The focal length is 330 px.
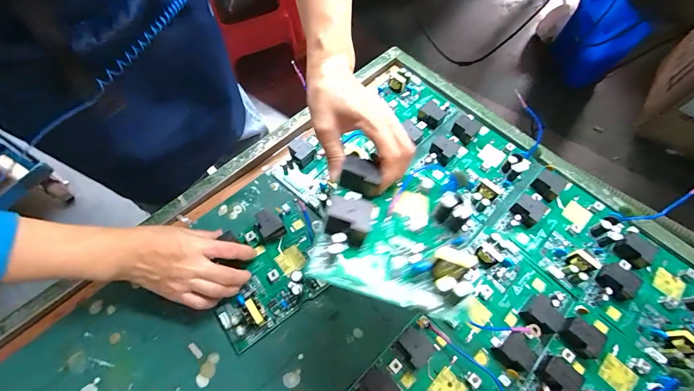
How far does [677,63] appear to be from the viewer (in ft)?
3.234

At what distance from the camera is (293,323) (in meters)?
0.345

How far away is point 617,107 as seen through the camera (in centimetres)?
108.6

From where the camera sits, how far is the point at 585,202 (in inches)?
16.29

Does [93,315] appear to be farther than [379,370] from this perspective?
Yes

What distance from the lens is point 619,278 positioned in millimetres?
352

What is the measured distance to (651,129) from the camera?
1.036 meters

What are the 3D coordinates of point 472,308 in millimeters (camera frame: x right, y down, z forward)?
(138, 124, 358)

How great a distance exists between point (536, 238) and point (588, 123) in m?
0.944

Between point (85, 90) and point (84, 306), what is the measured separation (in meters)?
0.228

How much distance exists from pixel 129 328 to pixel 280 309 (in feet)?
0.515

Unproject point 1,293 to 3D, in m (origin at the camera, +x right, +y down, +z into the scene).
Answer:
(-0.794, 0.225, 0.748)

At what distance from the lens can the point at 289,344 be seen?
33.8 cm

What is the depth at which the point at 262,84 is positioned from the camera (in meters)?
1.081

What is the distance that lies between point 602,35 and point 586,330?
37.16 inches

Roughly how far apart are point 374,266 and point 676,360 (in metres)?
0.341

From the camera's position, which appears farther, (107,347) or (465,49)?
(465,49)

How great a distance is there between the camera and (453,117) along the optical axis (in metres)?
0.455

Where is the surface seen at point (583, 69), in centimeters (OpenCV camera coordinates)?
(73.5, -39.0, 101.1)

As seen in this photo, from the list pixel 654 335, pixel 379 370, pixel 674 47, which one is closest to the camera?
pixel 379 370

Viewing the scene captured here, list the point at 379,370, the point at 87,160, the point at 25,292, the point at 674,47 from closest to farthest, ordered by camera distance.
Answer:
1. the point at 379,370
2. the point at 87,160
3. the point at 25,292
4. the point at 674,47

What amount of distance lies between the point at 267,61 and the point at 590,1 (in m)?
1.012

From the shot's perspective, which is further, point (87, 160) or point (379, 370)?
point (87, 160)
